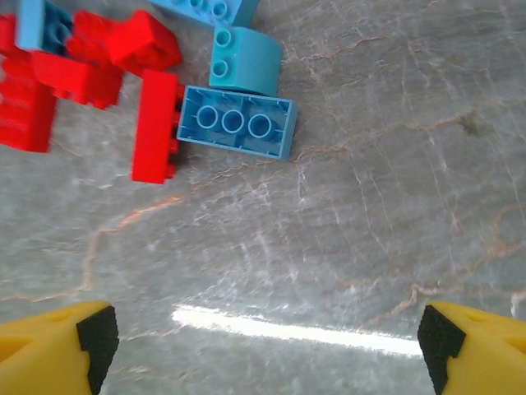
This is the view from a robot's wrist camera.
What is the length of the red brick at [157, 125] at its widest or tallest, whichever is longer?
A: 114mm
B: 64mm
-> B
What's the distance to the long light blue brick at [234, 121] from the camera position?
A: 186mm
B: 391mm
-> A
gripper aperture needed for the red brick at [157, 125]?
A: 197mm
B: 46mm
C: 23mm
D: 96mm
-> C
